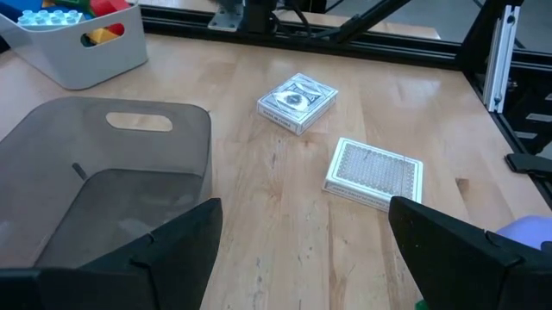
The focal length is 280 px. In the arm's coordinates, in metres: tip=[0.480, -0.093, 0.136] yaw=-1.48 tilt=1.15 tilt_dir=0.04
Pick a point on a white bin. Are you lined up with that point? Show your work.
White bin: pixel (82, 47)
Where the gripper would land if it went straight down: below the image
Error right in the image ≈ -0.242 m
Error up in the image ≈ 0.268 m
Image right, in the arm's axes = (cos(yaw), sin(yaw)) = (cos(-1.48), sin(-1.48)) = (0.091, -0.996)
Image up, in the arm's axes = (-sin(yaw), cos(yaw)) = (0.996, 0.091)
Move = error right · image right + error up · image up = -0.242 · (0.091, -0.996) + 0.268 · (0.996, 0.091) = (0.245, 0.265) m
Target = tip + move = (0.480, -0.093) + (0.245, 0.265) = (0.725, 0.172) m
Length of the move = √(0.245² + 0.265²) = 0.361 m
Lined up (within 0.02 m)? 0.361 ≥ 0.02, so no
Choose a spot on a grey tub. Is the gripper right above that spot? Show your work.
Grey tub: pixel (103, 180)
Where the gripper would land if it went straight down: below the image
Error right in the image ≈ -0.168 m
Error up in the image ≈ 0.113 m
Image right, in the arm's axes = (cos(yaw), sin(yaw)) = (cos(-1.48), sin(-1.48)) = (0.091, -0.996)
Image up, in the arm's axes = (-sin(yaw), cos(yaw)) = (0.996, 0.091)
Move = error right · image right + error up · image up = -0.168 · (0.091, -0.996) + 0.113 · (0.996, 0.091) = (0.097, 0.178) m
Target = tip + move = (0.480, -0.093) + (0.097, 0.178) = (0.577, 0.085) m
Length of the move = √(0.097² + 0.178²) = 0.203 m
Lined up (within 0.02 m)? 0.203 ≥ 0.02, so no
